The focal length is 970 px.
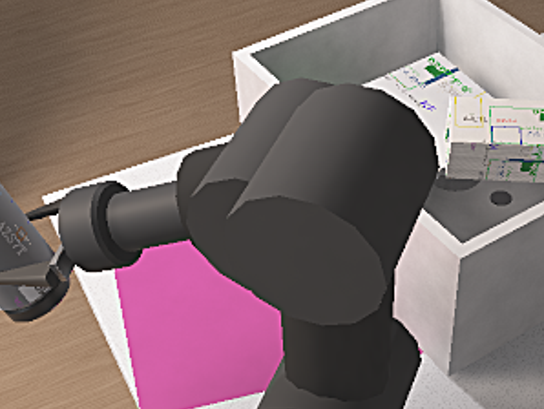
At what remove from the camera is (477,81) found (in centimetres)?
121.7

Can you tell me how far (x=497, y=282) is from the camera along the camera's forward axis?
90.7 centimetres

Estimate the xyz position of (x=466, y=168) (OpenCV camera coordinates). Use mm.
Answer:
(206, -38, 1026)

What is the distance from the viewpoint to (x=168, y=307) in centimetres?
105.9

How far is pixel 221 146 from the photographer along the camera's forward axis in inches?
27.68

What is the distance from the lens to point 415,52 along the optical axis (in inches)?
49.25

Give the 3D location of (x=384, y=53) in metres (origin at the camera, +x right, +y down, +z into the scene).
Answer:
(0.140, -0.187, 1.223)

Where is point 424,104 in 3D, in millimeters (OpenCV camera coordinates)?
(174, -113, 1110)

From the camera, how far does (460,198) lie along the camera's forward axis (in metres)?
1.155

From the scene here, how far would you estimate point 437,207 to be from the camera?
1.146 meters

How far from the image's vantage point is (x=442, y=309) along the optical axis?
2.999ft

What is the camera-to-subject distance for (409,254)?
929 mm
